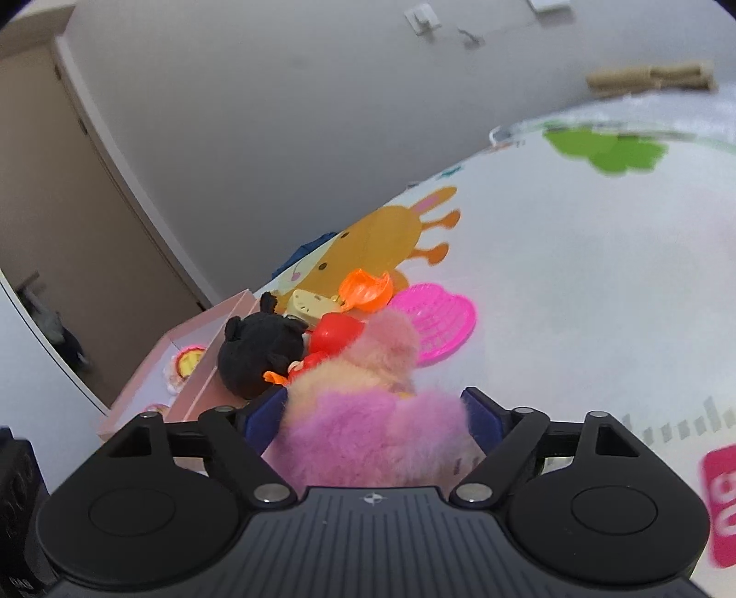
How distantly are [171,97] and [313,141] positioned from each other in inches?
27.86

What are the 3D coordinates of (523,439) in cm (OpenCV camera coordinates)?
(3.8, 3.2, 7.7)

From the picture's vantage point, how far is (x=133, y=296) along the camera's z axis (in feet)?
4.311

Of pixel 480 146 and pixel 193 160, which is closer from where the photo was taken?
pixel 480 146

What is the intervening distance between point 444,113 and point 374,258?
32.00 inches

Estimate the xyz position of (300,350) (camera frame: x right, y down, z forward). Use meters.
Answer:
(-0.060, 0.032, 0.280)

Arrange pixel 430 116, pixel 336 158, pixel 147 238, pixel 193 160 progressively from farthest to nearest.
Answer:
pixel 147 238 > pixel 193 160 > pixel 336 158 > pixel 430 116

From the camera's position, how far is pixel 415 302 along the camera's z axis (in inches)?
9.93

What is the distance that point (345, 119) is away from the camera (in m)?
1.028

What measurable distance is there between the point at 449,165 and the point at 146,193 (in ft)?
4.774

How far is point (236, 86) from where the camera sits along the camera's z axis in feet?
3.299

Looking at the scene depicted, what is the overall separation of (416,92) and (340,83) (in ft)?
0.823

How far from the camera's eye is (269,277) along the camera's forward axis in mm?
1556

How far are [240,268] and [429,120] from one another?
1.096 meters

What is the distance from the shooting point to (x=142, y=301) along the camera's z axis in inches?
53.39

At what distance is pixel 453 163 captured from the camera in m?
1.036

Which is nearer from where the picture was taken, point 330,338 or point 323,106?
point 330,338

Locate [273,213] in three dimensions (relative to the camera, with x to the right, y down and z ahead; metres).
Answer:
(-0.406, -0.403, 1.332)

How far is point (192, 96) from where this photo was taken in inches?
41.36

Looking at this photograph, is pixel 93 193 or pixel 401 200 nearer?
pixel 401 200

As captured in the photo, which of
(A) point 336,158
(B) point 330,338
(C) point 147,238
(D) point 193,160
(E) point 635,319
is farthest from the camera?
(C) point 147,238

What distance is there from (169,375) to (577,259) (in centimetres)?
46.6

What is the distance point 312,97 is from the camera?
3.272 ft
